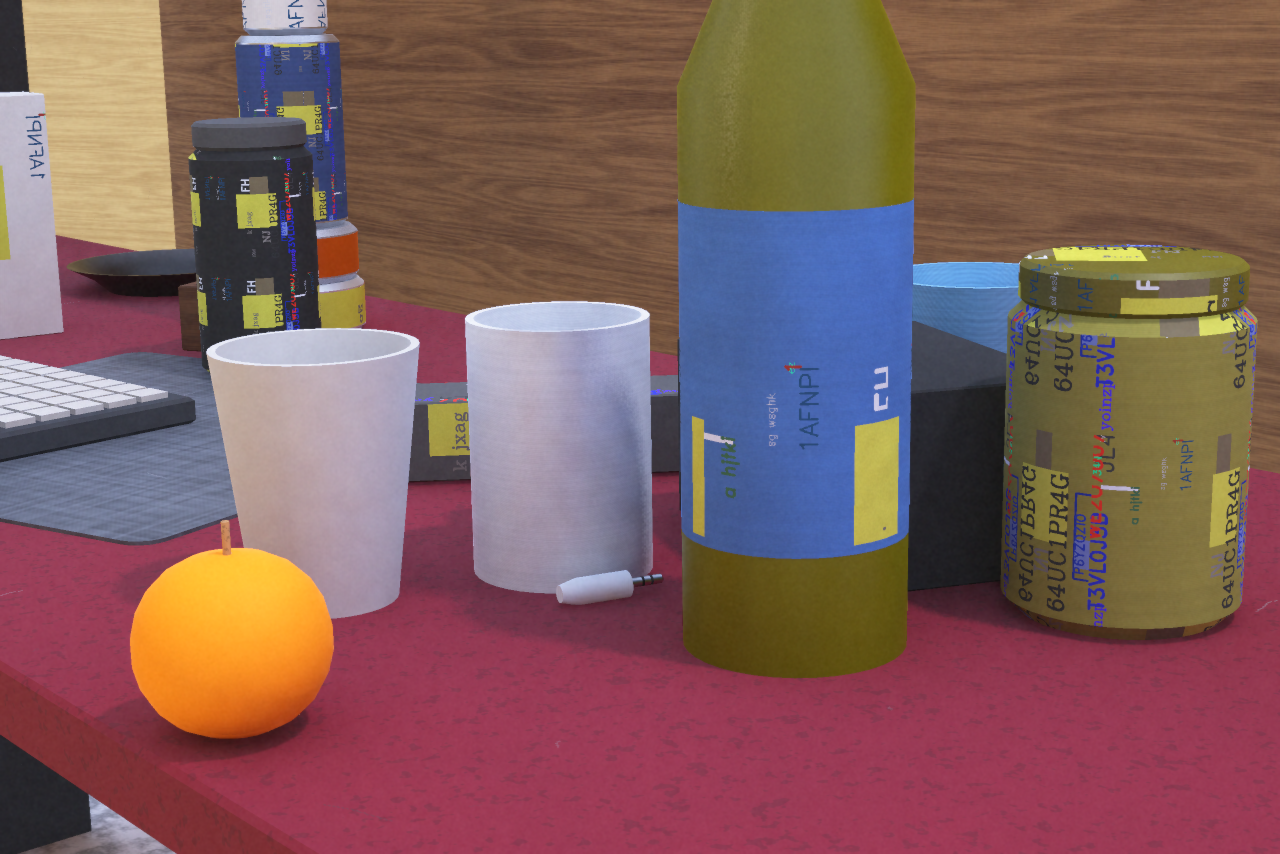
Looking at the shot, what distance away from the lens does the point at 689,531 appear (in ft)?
2.080

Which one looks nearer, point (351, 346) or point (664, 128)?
point (351, 346)

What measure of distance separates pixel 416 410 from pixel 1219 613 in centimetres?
36.9

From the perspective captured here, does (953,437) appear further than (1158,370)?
Yes

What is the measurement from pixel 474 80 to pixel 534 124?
0.084 m

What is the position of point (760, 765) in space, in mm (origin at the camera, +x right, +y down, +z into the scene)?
(34, 97, 550)

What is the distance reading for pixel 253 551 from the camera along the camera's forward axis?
0.577 metres

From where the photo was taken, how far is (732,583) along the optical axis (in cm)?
62.0

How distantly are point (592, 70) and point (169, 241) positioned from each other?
150.59 inches

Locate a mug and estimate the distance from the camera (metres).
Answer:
(559, 442), 0.697 metres

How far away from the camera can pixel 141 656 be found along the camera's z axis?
55.8 centimetres

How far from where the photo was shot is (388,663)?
0.639 meters

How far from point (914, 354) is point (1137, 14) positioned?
1.354 feet

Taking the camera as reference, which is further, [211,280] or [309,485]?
[211,280]

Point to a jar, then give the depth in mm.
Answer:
(253, 228), 1075 mm

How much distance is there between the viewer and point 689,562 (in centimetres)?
63.7

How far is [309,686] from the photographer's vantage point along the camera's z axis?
0.567 metres

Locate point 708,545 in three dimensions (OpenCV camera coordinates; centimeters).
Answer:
(2.2, 3.8, 62.4)

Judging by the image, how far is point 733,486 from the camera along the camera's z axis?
612 mm
